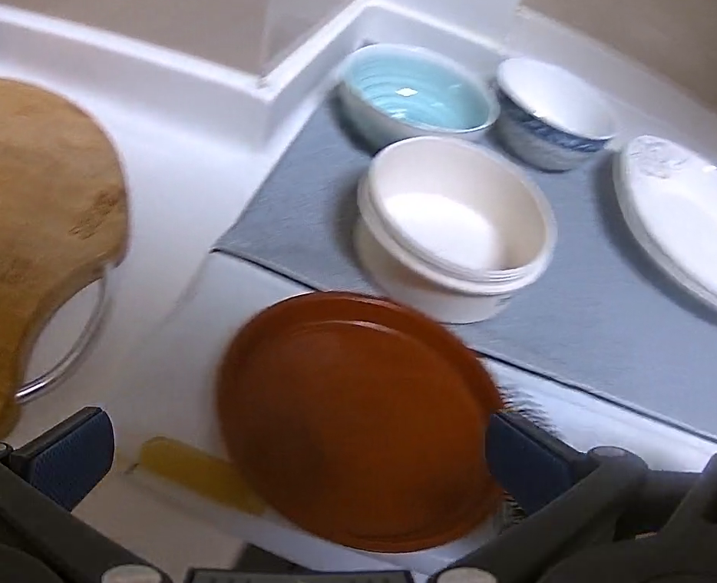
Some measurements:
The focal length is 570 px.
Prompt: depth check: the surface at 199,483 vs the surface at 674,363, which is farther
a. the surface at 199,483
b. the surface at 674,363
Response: b.

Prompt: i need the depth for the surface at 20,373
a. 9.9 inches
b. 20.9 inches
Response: a.

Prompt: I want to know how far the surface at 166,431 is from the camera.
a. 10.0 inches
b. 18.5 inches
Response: a.

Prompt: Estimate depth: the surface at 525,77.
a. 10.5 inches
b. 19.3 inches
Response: b.

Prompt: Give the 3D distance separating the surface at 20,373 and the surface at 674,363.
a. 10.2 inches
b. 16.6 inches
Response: b.

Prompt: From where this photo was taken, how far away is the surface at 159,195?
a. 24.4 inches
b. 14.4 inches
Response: b.

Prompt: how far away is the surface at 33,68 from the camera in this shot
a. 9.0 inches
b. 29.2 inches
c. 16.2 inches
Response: c.

